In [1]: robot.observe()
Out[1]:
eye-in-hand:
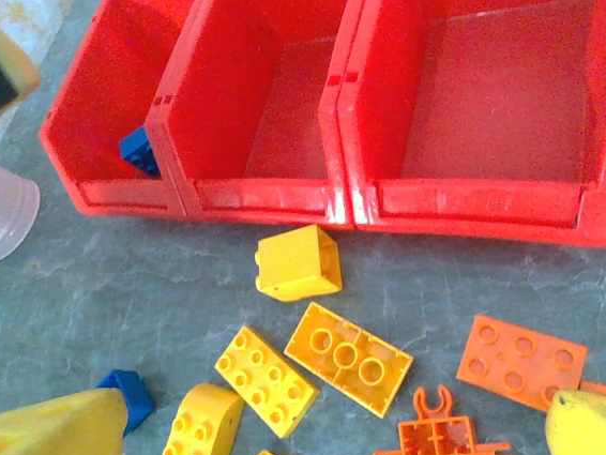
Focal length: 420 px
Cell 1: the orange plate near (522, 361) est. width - 3.2 cm
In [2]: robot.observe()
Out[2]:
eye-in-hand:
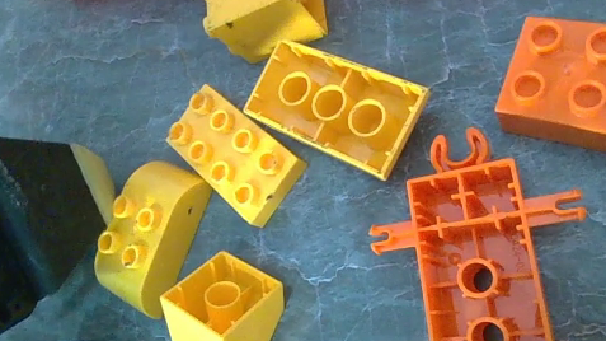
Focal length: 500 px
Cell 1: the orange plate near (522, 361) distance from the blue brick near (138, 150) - 30.4 cm
